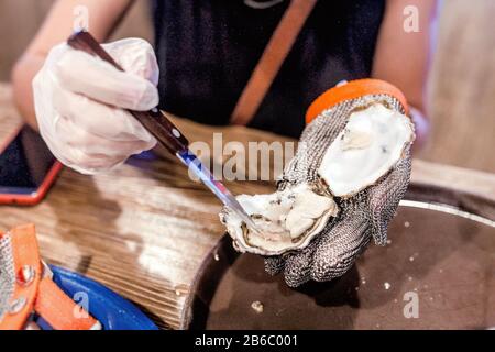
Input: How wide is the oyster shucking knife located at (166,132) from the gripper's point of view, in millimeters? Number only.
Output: 16
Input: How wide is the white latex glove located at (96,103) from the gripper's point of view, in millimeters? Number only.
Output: 108
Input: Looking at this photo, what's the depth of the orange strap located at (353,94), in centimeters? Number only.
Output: 65.2
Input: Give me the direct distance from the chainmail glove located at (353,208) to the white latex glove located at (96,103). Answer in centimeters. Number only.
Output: 21.7
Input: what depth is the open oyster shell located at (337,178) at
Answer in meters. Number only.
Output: 0.598
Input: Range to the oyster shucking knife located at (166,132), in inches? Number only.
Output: 22.3
